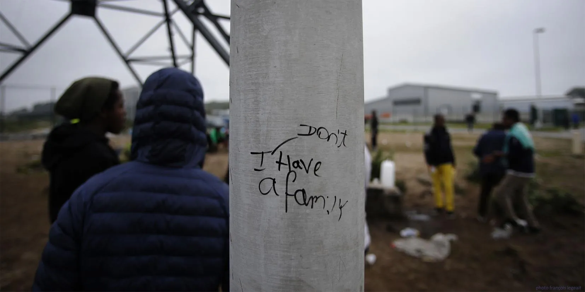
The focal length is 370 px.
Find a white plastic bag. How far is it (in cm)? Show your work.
Position in the image: (426, 246)
Endpoints: (394, 247), (450, 246)
Apparent size = sqrt((450 - 394)^2 + (247 - 246)^2) = 56 px
Physical size ≈ 74.3 cm
Depth = focal length * physical size / apparent size = 370 * 74.3 / 56 = 490.9 cm
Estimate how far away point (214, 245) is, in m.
2.035
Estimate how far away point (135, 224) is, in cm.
196.7
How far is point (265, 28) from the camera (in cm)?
156.2
